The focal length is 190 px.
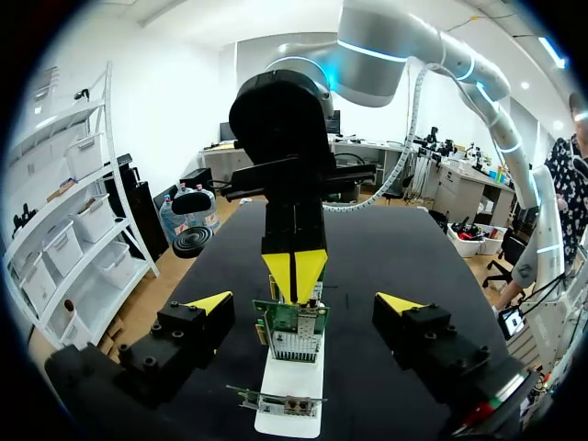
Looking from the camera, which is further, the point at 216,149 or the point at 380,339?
the point at 216,149

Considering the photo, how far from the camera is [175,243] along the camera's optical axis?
3.619ft

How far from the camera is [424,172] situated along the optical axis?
7.266 ft

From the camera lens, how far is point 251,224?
0.550 metres

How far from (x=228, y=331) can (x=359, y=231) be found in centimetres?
47.0

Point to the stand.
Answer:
(288,425)

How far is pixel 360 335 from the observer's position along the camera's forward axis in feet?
0.854

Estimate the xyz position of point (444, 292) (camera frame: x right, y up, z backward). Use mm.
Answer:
(297, -143, -309)

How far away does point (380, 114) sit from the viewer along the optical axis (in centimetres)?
236.3

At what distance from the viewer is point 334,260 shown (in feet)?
1.375

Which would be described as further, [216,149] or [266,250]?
[216,149]

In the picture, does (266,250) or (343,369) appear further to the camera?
(343,369)

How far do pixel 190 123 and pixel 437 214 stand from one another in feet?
10.666

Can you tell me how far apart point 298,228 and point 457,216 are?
2070 millimetres

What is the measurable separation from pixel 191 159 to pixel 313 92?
2.818 meters

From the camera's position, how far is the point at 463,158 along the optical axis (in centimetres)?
165.9

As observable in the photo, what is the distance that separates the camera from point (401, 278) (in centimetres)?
35.9

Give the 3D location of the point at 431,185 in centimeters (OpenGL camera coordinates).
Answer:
(175.4, 54.0, -218.6)
